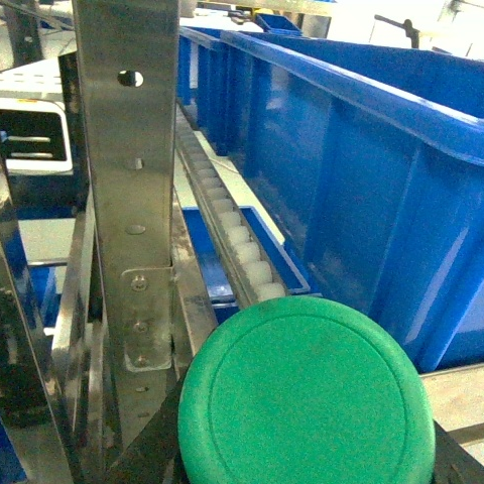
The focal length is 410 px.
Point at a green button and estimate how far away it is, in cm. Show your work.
Pixel: (304, 399)
Edges: (183, 389), (425, 389)
Size in the image = 425 - 183 = 242 px
Physical size ≈ 4.0 cm
Distance = focal length · physical size / size in the image = 410 · 4.0 / 242 = 6.8 cm
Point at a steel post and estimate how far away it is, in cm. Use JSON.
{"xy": [128, 171], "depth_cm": 23.7}
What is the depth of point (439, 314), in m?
0.238
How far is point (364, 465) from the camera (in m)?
0.061
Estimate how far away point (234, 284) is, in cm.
35.9
